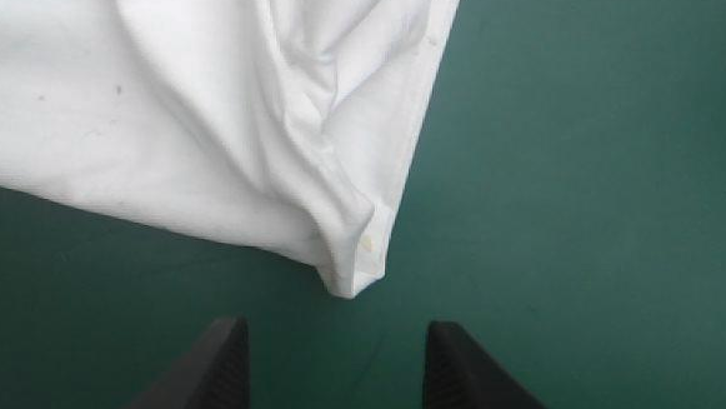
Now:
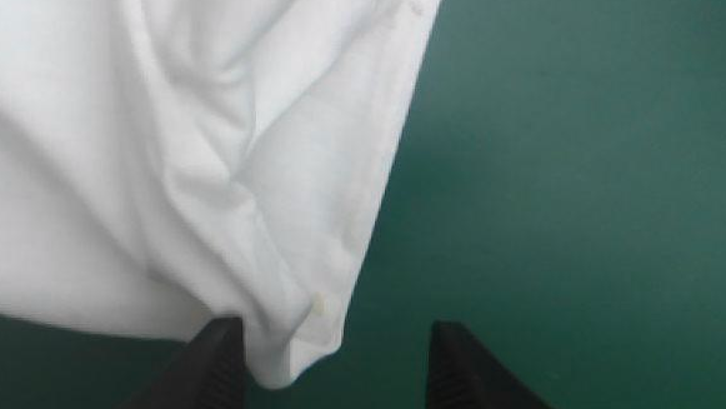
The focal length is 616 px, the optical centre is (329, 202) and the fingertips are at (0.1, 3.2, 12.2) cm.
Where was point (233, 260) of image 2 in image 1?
[324, 175]
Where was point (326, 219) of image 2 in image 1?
[371, 184]
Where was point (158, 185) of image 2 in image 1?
[279, 125]
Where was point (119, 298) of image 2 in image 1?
[247, 216]
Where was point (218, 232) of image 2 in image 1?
[315, 156]
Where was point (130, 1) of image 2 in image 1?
[266, 22]
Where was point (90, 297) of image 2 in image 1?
[228, 216]
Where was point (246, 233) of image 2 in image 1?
[331, 163]
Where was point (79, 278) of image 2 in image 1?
[221, 205]
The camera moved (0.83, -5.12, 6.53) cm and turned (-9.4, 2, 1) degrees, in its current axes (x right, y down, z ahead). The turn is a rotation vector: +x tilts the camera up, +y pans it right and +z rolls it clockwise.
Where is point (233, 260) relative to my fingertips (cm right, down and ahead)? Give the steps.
Same point in image 1: (324, 175)
Lens distortion: small
Corrected for the turn = (324, 175) rotated by (9.4, -2, -1) degrees = (301, 72)
Parallax in y = 72 - 260 = -188 px
Pixels from centre = 72 - 202 = -130 px
Depth = (focal length · move down - pixels from centre · move ahead) / parallax = (616 · (-5.12) - (-130) · 6.53) / (-188) = (-3153.92 - (-848.9)) / (-188) = -2305.02 / (-188) = 12.3 cm
Right of the camera = (x - centre x) · depth / focal length = (233 - 329) · 12.3 / 616 = -1.9 cm
Down from the camera = (y - centre y) · depth / focal length = (260 - 202) · 12.3 / 616 = 1.2 cm
From the fingertips = (right, down, depth) - fingertips = (-1.9, 1.2, 12.3) - (0.1, 3.2, 12.2) = (-2.0, -2.0, 0.1) cm
If I closed now, would that point be between the fingertips? no
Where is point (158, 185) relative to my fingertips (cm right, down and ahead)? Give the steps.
Same point in image 1: (279, 125)
Lens distortion: small
Corrected for the turn = (279, 125) rotated by (9.4, -2, -1) degrees = (253, 20)
Parallax in y = 20 - 185 = -165 px
Pixels from centre = 20 - 202 = -182 px
Depth = (focal length · move down - pixels from centre · move ahead) / parallax = (616 · (-5.12) - (-182) · 6.53) / (-165) = (-3153.92 - (-1188.46)) / (-165) = -1965.46 / (-165) = 11.9 cm
Right of the camera = (x - centre x) · depth / focal length = (158 - 329) · 11.9 / 616 = -3.3 cm
Down from the camera = (y - centre y) · depth / focal length = (185 - 202) · 11.9 / 616 = -0.3 cm
From the fingertips = (right, down, depth) - fingertips = (-3.3, -0.3, 11.9) - (0.1, 3.2, 12.2) = (-3.4, -3.5, -0.3) cm
If I closed now, would that point be between the fingertips? no
